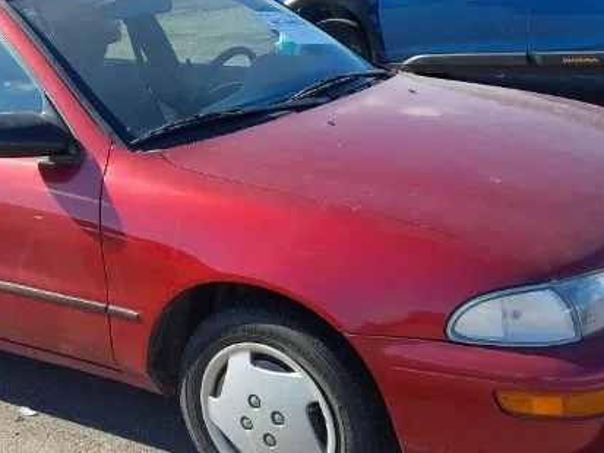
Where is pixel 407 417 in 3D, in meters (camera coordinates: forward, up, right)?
(2.63, -0.51, 0.28)

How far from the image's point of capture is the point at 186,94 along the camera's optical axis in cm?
345

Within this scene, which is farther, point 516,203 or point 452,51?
point 452,51

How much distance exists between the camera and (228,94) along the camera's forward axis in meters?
3.51

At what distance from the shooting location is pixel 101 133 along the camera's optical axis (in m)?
3.11

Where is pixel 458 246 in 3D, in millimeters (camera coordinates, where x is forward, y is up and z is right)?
(2573, -52, 401)

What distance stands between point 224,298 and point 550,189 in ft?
3.30

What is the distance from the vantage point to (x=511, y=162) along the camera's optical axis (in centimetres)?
302

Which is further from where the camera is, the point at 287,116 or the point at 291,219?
the point at 287,116

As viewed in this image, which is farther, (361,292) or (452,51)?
(452,51)

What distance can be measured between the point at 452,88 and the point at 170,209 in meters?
1.47

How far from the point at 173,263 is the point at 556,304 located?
1080 millimetres

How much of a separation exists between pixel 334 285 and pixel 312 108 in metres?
1.05

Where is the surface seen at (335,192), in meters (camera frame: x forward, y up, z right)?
(2.79, 0.10, 0.09)

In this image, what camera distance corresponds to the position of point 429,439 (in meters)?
2.63

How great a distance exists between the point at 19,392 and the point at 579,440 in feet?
7.47

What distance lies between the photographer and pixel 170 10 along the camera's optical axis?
3.87 m

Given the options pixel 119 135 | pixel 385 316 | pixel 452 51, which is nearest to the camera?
pixel 385 316

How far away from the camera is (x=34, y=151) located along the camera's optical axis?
300cm

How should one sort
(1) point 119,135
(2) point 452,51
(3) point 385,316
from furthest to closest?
(2) point 452,51
(1) point 119,135
(3) point 385,316

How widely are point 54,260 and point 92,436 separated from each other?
2.44 ft

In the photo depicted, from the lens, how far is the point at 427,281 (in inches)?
100

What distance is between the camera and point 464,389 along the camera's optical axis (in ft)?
8.29
